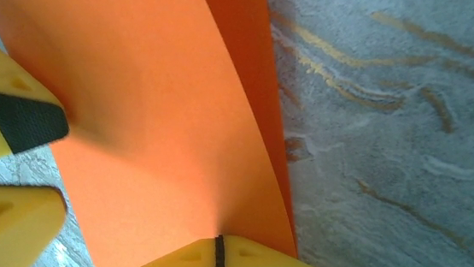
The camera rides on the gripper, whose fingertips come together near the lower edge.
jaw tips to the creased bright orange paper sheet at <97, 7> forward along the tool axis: 1.9 centimetres
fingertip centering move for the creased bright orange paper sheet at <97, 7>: left by 3.1 centimetres / up by 6.4 centimetres
